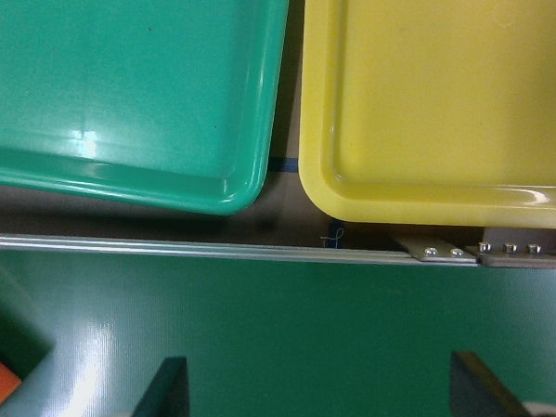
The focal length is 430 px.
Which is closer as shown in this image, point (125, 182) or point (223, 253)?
point (223, 253)

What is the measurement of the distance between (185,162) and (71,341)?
5.03 inches

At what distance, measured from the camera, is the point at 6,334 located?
0.786ft

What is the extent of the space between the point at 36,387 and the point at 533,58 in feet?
1.206

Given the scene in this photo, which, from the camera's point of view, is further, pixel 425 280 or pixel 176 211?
pixel 176 211

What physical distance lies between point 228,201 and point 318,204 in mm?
57

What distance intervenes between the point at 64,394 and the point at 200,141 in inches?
6.74

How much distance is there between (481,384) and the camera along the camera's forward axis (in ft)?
0.393

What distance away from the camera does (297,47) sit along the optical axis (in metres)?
0.282

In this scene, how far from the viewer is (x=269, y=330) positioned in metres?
0.239

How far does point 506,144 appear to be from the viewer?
290 millimetres

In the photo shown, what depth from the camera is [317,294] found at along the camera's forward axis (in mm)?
236

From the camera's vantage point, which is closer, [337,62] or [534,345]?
[534,345]

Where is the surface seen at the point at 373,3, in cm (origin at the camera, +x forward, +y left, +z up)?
(27.7, -6.2, 13.2)

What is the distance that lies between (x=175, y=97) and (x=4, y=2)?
0.124 meters

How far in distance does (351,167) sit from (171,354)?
0.534ft

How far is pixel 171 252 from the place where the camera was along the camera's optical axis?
23.2 cm

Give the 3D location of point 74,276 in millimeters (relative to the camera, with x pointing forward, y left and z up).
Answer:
(235, 110, -37)

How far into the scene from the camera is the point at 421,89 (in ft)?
0.935

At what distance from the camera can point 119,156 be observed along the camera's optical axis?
29.2 centimetres

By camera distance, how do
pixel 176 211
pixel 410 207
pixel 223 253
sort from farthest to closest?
pixel 176 211 → pixel 410 207 → pixel 223 253

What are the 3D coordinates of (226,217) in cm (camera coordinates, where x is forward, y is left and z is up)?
(30.1, 3.5, -0.6)

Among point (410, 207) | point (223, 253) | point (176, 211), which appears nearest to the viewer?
point (223, 253)
